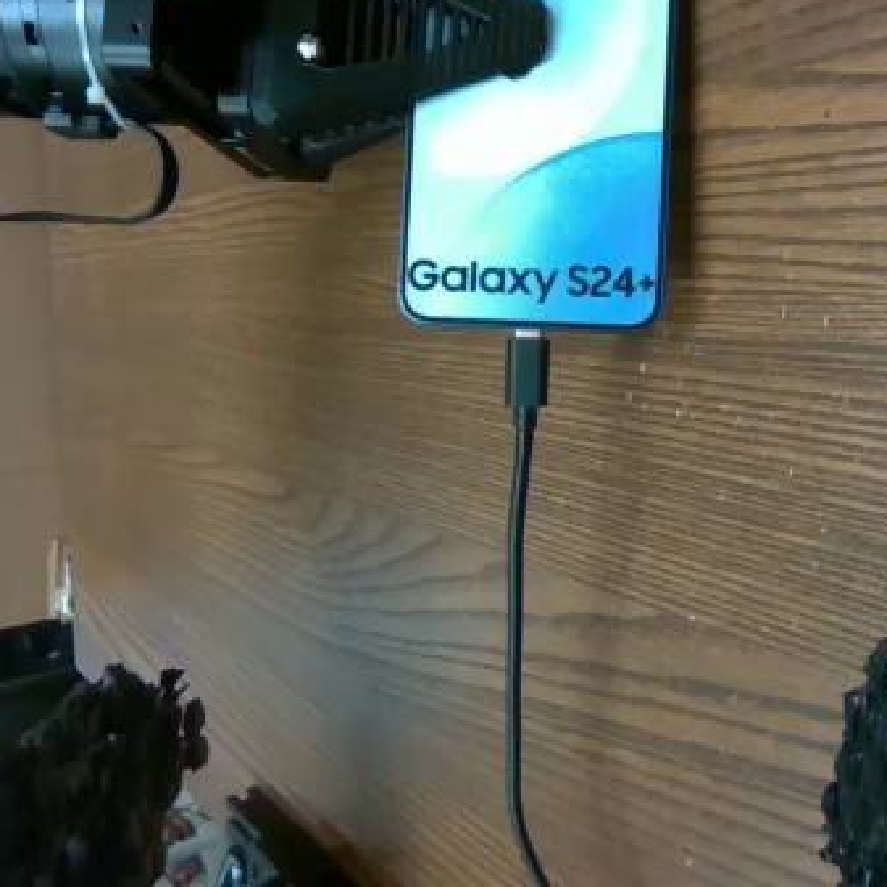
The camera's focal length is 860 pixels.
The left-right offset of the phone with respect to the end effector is 0.3 centimetres to the right.
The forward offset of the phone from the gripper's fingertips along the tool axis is 17.4 centimetres.
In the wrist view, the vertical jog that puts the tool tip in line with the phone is 2.8 centimetres up.
